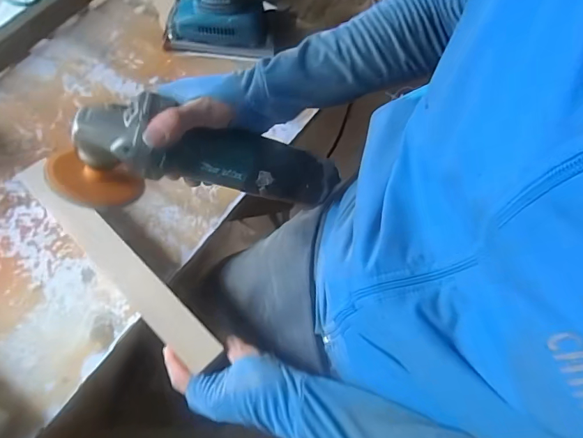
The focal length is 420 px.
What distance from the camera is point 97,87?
0.653 m

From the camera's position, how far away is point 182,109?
14.81 inches

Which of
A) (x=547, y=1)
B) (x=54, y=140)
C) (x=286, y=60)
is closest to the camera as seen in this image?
(x=547, y=1)

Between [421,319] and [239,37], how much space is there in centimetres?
54.0

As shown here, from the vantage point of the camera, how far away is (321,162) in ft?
1.512

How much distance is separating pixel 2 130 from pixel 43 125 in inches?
2.27

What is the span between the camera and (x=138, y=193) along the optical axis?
17.36 inches

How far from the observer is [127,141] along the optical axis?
381mm

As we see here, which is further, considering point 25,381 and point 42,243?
point 42,243

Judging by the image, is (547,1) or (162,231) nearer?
(547,1)

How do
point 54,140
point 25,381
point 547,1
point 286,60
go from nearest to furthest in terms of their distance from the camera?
point 547,1
point 286,60
point 25,381
point 54,140

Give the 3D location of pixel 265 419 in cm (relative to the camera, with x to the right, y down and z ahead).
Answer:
(-2.5, 19.1, 39.9)

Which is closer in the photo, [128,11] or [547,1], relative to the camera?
[547,1]

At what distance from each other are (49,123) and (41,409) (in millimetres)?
393

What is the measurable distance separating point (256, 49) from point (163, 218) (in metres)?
0.322

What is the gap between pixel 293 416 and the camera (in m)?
0.386

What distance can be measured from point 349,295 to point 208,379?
169 mm

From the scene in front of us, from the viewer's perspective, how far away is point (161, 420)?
110.2 centimetres

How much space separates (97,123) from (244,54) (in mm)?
366

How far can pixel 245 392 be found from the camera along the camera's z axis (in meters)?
0.404

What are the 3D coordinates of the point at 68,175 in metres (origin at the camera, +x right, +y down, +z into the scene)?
(-0.222, -0.043, 0.416)

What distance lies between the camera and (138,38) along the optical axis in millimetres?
701

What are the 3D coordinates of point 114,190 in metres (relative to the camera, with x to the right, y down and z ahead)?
(-0.182, -0.029, 0.429)
